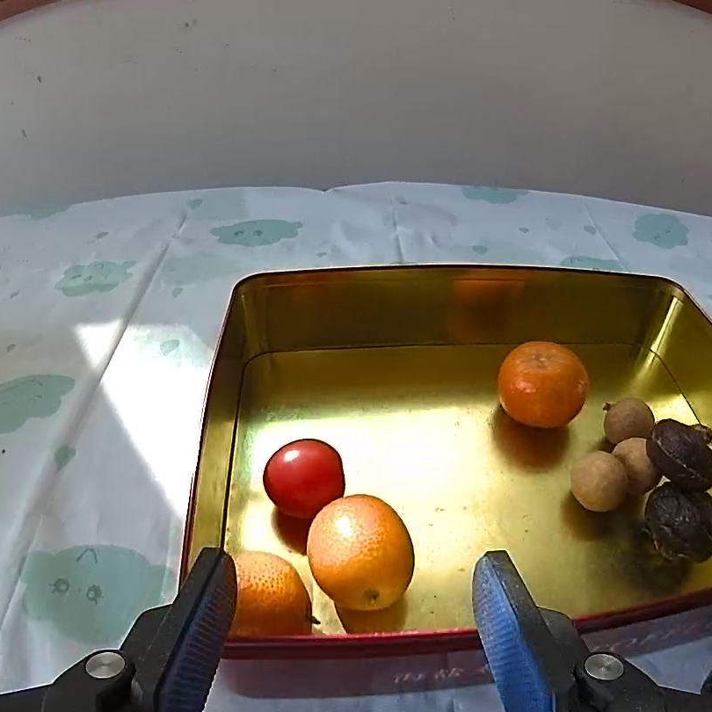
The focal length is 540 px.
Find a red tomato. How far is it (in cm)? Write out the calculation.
Pixel: (302, 476)
Endpoints: (272, 500), (338, 453)
Span in pixels = √((338 - 272)² + (500 - 453)²) = 81 px
Actual span ≈ 3.0 cm
Depth = focal length × actual span / span in pixels = 540 × 3.0 / 81 = 20.0 cm
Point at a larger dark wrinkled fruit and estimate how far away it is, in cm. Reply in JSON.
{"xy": [679, 448], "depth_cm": 17.3}
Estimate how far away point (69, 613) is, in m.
0.178
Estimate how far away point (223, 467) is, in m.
0.212
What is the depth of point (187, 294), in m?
0.326
